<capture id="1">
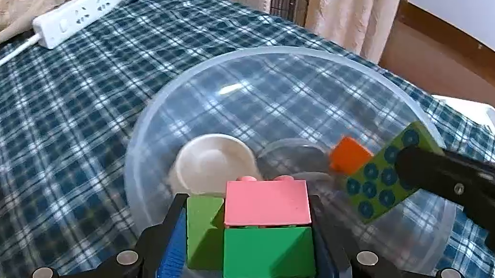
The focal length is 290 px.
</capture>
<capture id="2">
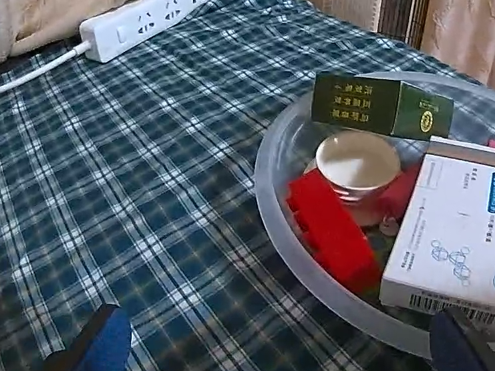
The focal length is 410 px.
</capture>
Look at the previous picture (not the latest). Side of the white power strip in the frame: left.
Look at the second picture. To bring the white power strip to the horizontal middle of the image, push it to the right.
